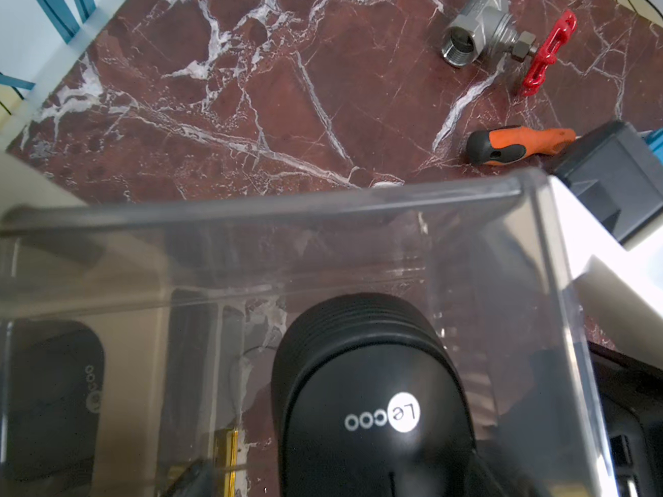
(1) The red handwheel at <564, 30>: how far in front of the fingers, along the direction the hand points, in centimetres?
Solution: About 27.5 centimetres along the axis.
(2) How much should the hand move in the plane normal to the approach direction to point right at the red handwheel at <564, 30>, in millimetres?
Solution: To center the red handwheel at <564, 30> on the tool axis, the gripper moves 187 millimetres to the right and 133 millimetres up.
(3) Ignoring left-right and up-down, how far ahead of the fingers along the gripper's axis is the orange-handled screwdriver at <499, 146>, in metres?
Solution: Something like 0.252 metres.
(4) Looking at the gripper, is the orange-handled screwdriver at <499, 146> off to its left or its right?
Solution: Going by the photo, right.
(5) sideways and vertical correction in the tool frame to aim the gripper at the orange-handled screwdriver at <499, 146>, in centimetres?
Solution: You'd move 14.1 centimetres to the right and 5.1 centimetres up.
